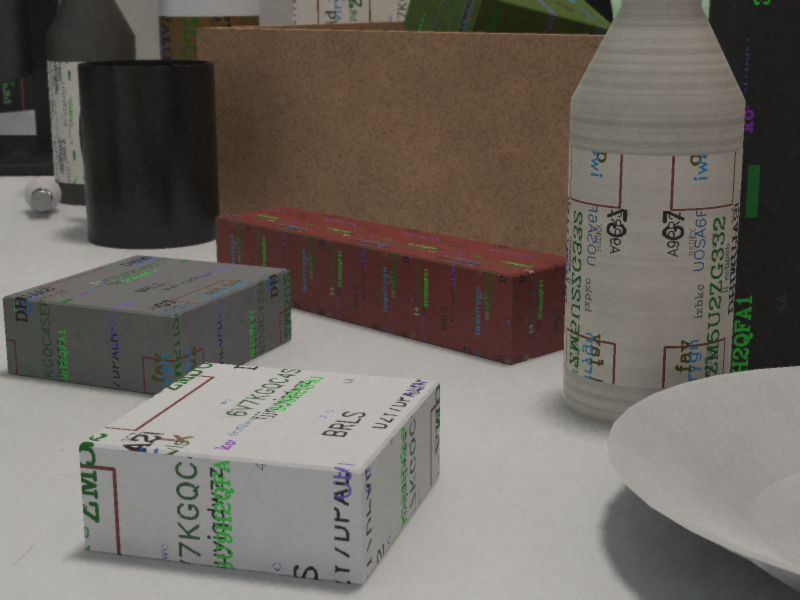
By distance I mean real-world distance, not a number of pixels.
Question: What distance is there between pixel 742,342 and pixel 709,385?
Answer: ~9.0 centimetres

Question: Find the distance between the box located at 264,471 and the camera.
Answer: ~31.9 centimetres

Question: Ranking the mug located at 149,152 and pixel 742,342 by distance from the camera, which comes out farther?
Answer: the mug located at 149,152

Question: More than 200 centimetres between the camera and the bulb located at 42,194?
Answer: nope

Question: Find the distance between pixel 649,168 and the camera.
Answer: ~41.1 centimetres

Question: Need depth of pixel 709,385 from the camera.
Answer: ~40.4 centimetres

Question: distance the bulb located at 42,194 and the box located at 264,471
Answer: ~55.8 centimetres

